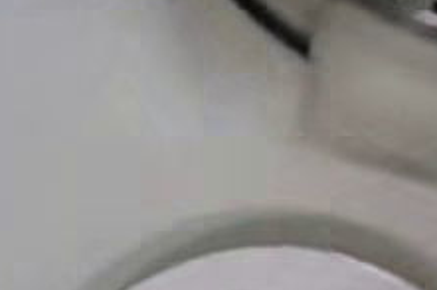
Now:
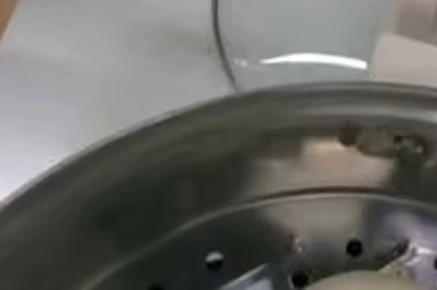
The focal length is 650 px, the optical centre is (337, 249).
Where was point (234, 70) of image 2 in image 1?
out of view
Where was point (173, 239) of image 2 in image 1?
out of view
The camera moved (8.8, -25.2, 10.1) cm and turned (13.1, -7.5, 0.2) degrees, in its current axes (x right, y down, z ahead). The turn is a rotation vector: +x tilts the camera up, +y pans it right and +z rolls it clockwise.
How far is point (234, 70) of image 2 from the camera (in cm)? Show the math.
Same point in image 1: out of view, so can't triangulate
Estimated depth ≈ 43.7 cm
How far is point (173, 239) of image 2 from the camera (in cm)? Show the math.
Same point in image 1: out of view, so can't triangulate
Estimated depth ≈ 24.4 cm
